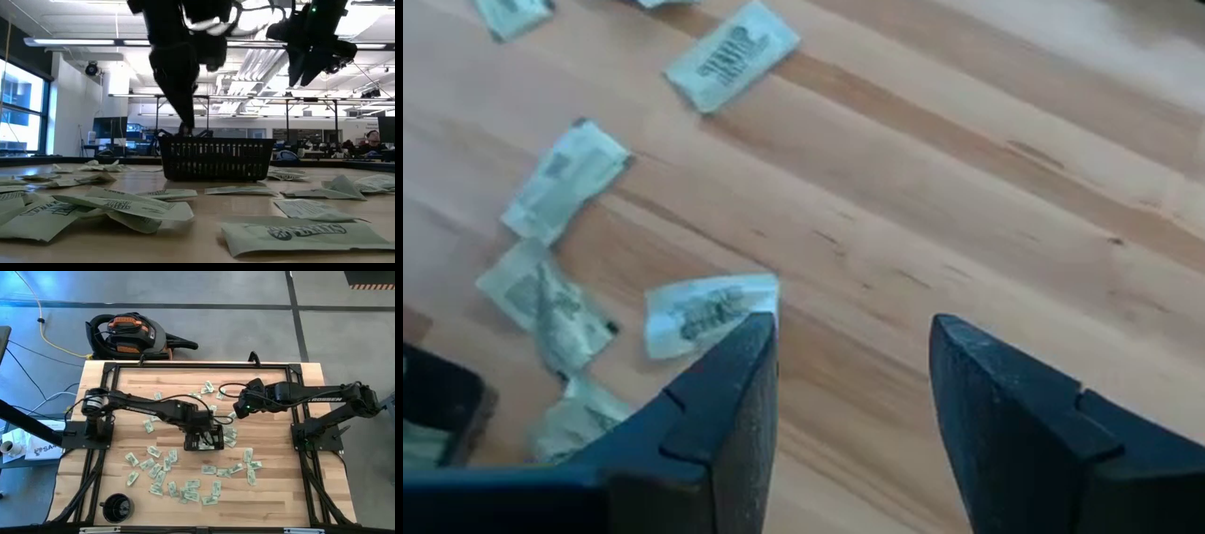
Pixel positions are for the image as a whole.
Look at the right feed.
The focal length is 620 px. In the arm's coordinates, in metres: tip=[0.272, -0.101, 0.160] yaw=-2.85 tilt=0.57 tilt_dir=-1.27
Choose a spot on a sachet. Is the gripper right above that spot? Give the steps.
Sachet: at (709, 309)
Where the gripper would land: (828, 354)
Gap right in the image ≈ -0.054 m
Gap up in the image ≈ 0.019 m
Image right, in the arm's axes = (cos(yaw), sin(yaw)) = (cos(-2.85), sin(-2.85)) = (-0.958, -0.287)
Image up, in the arm's axes = (-sin(yaw), cos(yaw)) = (0.287, -0.958)
Move = gap right · image right + gap up · image up = -0.054 · (-0.958, -0.287) + 0.019 · (0.287, -0.958) = (0.057, -0.003) m
New position = tip + move = (0.272, -0.101) + (0.057, -0.003) = (0.329, -0.104) m
Distance to move = √(0.057² + (-0.003)²) = 0.057 m
Lined up (within 0.02 m)? 0.057 ≥ 0.02, so no
